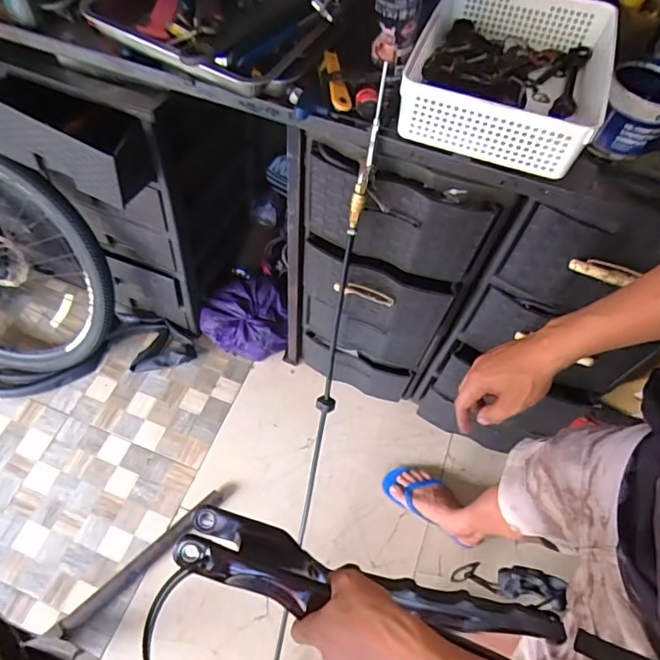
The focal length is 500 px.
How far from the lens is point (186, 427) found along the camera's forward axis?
4.456ft

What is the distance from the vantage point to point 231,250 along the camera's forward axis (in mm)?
1447

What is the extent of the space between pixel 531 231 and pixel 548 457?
0.34 meters

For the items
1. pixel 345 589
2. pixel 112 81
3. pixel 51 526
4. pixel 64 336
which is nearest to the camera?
pixel 345 589

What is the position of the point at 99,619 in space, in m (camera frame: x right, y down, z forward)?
(-0.521, 0.651, 1.113)

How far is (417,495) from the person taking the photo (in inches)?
49.50

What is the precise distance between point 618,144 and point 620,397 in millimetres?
641

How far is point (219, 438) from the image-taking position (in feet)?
4.40

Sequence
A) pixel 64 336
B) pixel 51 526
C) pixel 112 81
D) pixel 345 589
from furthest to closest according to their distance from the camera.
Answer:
pixel 64 336
pixel 51 526
pixel 112 81
pixel 345 589

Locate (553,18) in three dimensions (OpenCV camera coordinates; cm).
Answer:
(34.5, -48.3, 77.8)

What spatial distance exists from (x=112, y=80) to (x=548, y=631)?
1103 mm

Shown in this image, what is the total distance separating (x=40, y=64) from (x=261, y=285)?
74.0 centimetres

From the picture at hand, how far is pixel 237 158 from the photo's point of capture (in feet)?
4.45

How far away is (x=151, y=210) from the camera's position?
1077 mm

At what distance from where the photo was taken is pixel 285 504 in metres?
1.27

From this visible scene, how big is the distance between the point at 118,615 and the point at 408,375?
87.7 centimetres

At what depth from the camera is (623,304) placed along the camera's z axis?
1.603ft

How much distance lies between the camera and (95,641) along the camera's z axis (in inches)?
43.09

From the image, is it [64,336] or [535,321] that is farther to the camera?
[64,336]

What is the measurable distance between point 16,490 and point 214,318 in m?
0.66

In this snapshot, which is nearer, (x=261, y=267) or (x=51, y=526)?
(x=51, y=526)

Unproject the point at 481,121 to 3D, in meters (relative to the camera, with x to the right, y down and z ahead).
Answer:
(0.186, -0.258, 0.618)

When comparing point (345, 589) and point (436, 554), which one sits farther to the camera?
point (436, 554)
